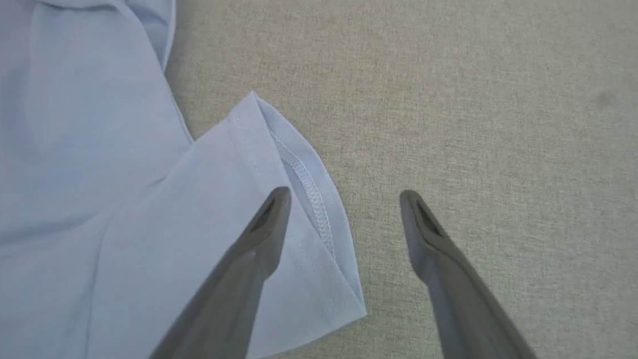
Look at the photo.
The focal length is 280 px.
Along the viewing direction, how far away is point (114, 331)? About 13.5 cm
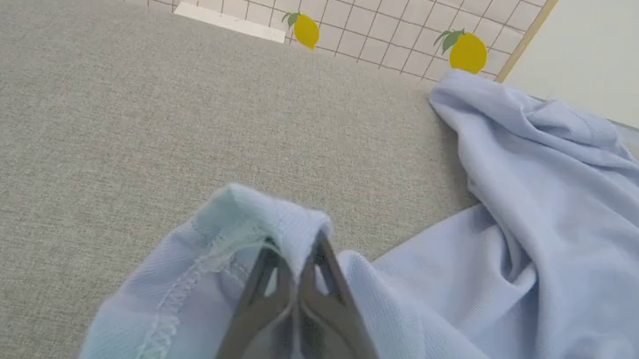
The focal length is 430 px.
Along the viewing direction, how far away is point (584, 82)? About 118.5 cm
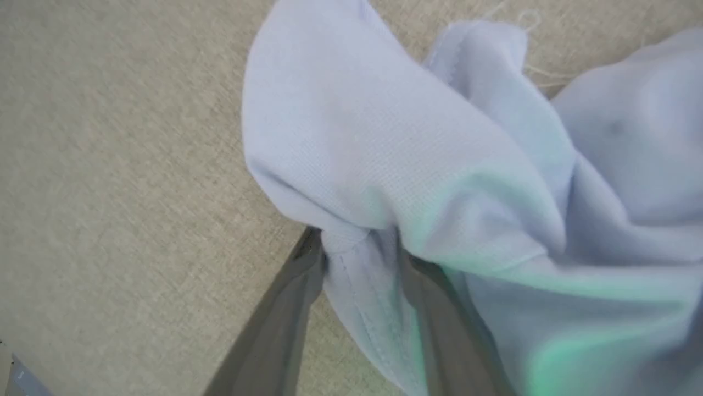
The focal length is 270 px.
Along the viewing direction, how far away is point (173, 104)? About 10.4 cm
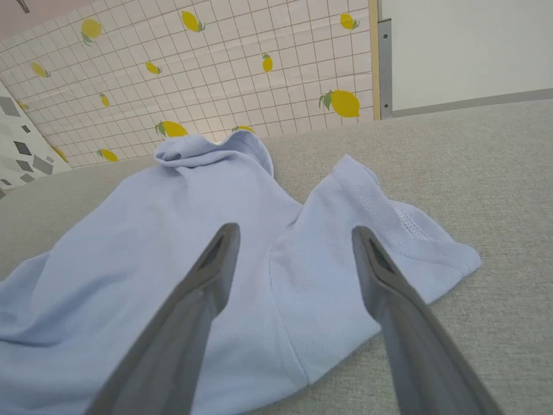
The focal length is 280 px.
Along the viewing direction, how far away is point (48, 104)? About 103.8 cm
